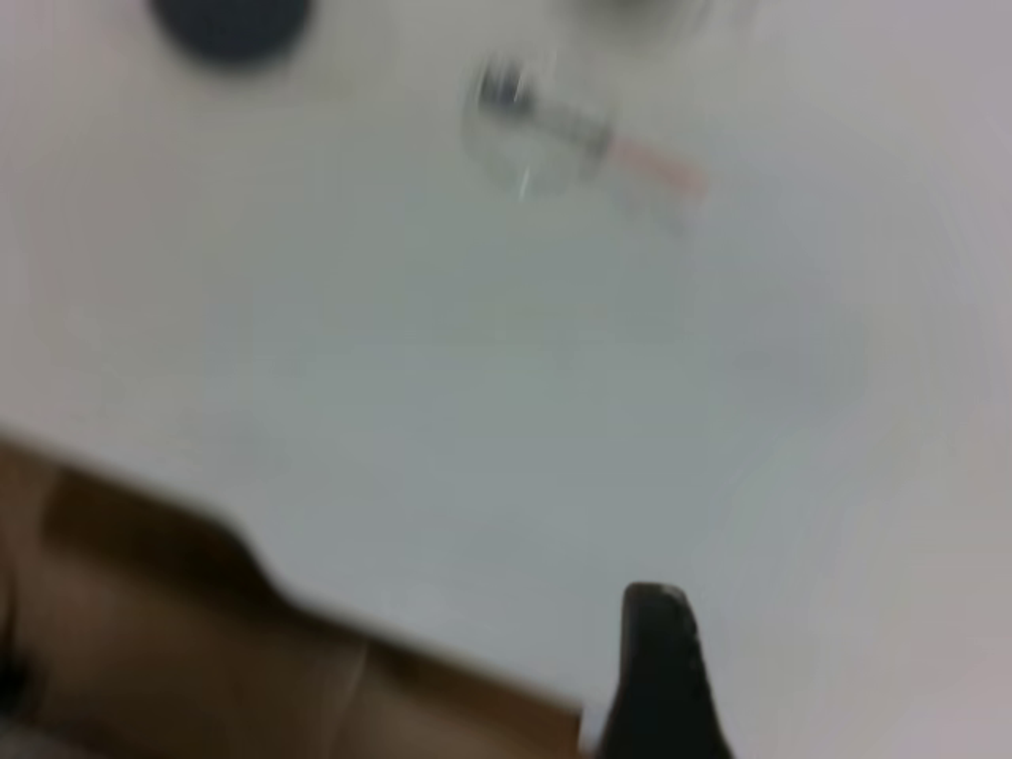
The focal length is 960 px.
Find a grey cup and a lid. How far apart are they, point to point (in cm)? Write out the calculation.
Grey cup: at (231, 24), depth ≈ 53.8 cm
Lid: at (528, 133), depth ≈ 53.7 cm
Gap in the image plane ≈ 17.5 cm
Depth gap = 53.8 − 53.7 = 0.1 cm
Total distance = √(gap in the image plane² + depth gap²) = √(17.5² + 0.1²) = 17.5 cm
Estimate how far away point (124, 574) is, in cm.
47.4
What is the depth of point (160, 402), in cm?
49.6
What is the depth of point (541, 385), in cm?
50.6
